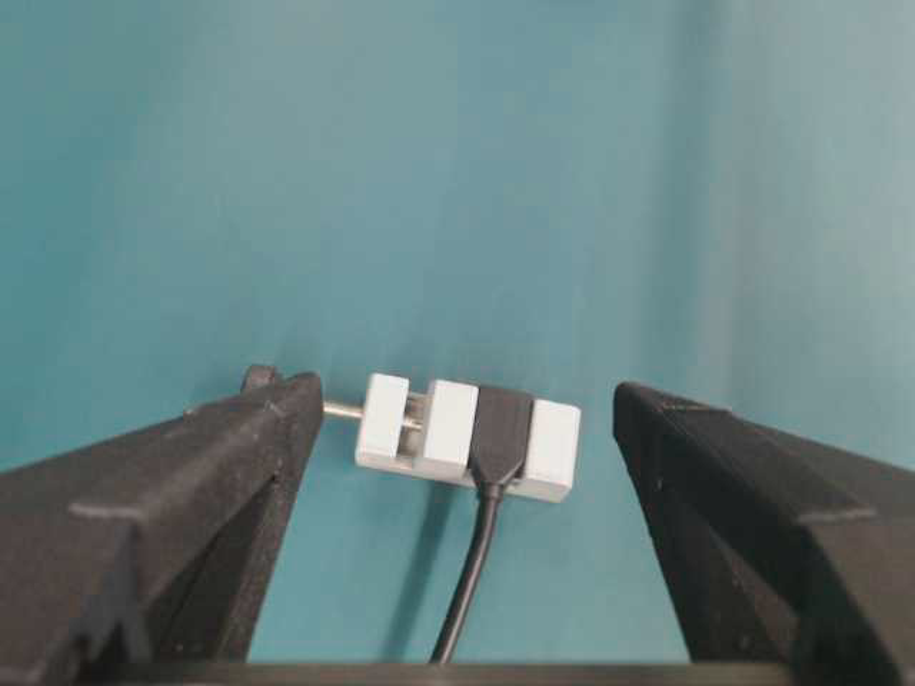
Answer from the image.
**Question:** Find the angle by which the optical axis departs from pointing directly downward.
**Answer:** ~24 degrees

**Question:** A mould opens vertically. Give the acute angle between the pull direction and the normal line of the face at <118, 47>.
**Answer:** ~0 degrees

